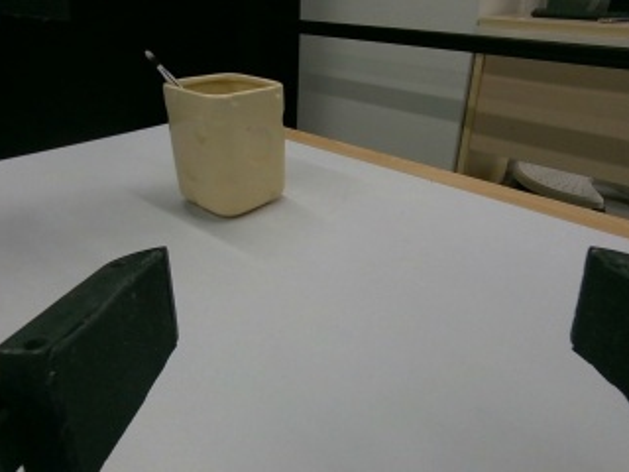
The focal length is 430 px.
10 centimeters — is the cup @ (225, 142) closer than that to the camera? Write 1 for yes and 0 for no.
0
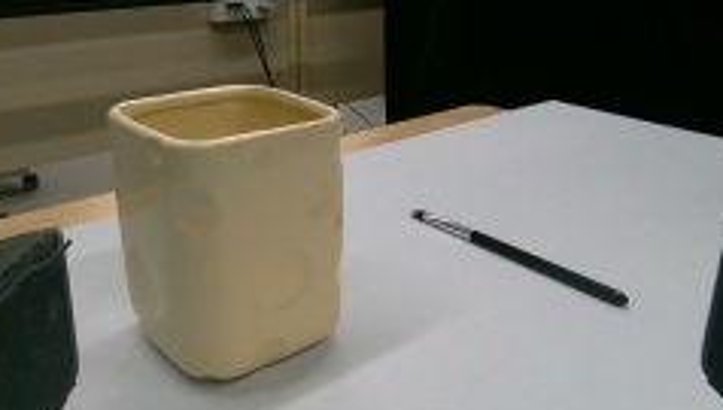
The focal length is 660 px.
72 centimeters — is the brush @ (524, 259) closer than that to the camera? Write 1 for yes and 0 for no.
1
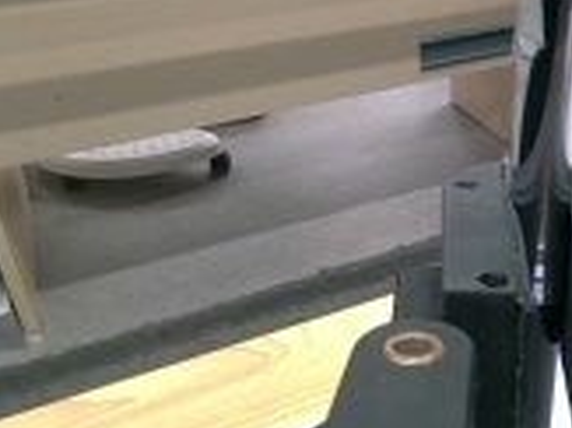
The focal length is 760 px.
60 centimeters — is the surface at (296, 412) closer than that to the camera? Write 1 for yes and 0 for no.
1
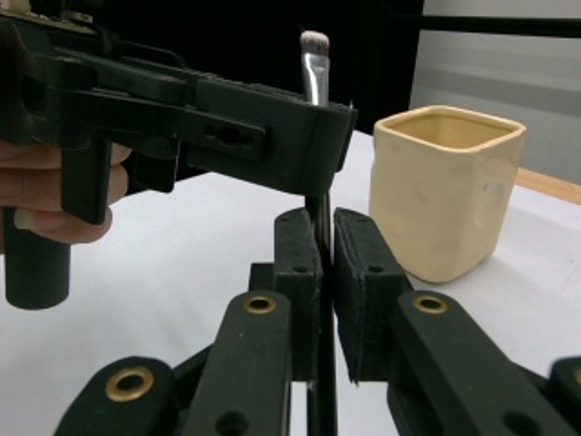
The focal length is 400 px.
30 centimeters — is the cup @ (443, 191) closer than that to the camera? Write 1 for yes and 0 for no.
1
